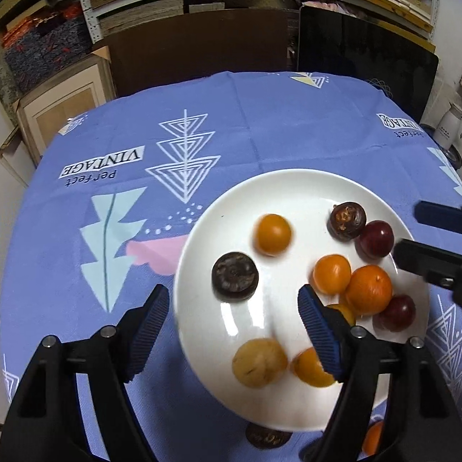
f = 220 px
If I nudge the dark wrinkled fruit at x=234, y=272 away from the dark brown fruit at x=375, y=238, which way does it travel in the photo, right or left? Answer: Left.
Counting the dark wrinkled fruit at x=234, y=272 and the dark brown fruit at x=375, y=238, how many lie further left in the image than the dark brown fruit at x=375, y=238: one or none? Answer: One.
